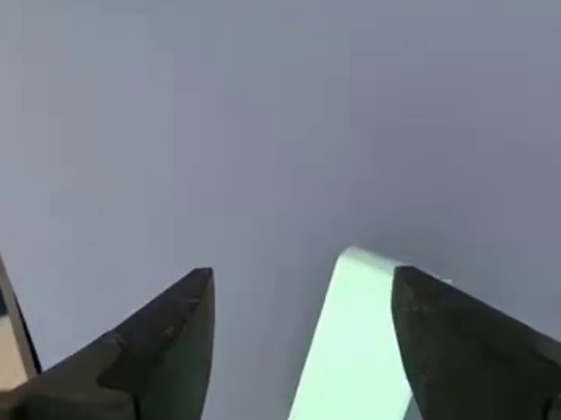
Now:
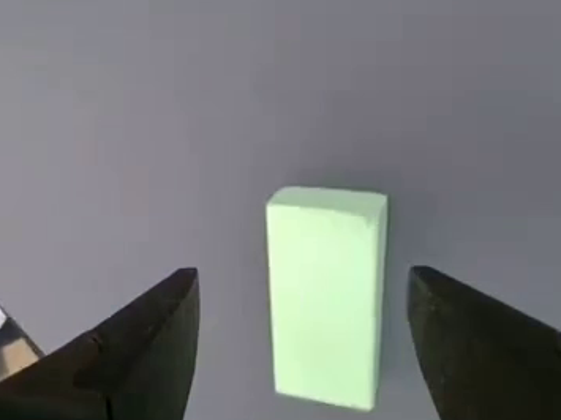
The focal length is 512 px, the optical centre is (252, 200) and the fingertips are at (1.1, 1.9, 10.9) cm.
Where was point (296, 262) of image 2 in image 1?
[343, 320]
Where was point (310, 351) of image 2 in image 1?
[332, 399]
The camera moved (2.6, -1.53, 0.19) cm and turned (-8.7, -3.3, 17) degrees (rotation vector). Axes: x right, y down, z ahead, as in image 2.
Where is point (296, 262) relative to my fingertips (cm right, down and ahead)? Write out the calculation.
In image 1: (343, 320)
Lens distortion: small
Corrected for the turn = (343, 320) rotated by (8.7, 3.3, -17) degrees = (391, 207)
Disparity in x = 391 - 296 = 95 px
Pixels from centre = 391 - 252 = 139 px
Depth = (focal length · move right - pixels from centre · move ahead) / disparity = (512 · 2.6 - 139 · 0.19) / 95 = (1331.2 - 26.41) / 95 = 1304.79 / 95 = 13.7 cm
Right of the camera = (x - centre x) · depth / focal length = (296 - 252) · 13.7 / 512 = 1.2 cm
Down from the camera = (y - centre y) · depth / focal length = (262 - 200) · 13.7 / 512 = 1.7 cm
From the fingertips = (right, down, depth) - fingertips = (1.2, 1.7, 13.7) - (1.1, 1.9, 10.9) = (0.1, -0.2, 2.8) cm
Would the fingertips close on that exact spot? no
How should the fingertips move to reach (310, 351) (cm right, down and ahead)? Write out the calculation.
In image 1: (332, 399)
Lens distortion: small
Corrected for the turn = (332, 399) rotated by (8.7, 3.3, -17) degrees = (400, 282)
Disparity in x = 400 - 310 = 90 px
Pixels from centre = 400 - 252 = 148 px
Depth = (focal length · move right - pixels from centre · move ahead) / disparity = (512 · 2.6 - 148 · 0.19) / 90 = (1331.2 - 28.12) / 90 = 1303.08 / 90 = 14.5 cm
Right of the camera = (x - centre x) · depth / focal length = (310 - 252) · 14.5 / 512 = 1.6 cm
Down from the camera = (y - centre y) · depth / focal length = (351 - 200) · 14.5 / 512 = 4.3 cm
From the fingertips = (right, down, depth) - fingertips = (1.6, 4.3, 14.5) - (1.1, 1.9, 10.9) = (0.5, 2.4, 3.6) cm
Would the fingertips close on that exact spot? no
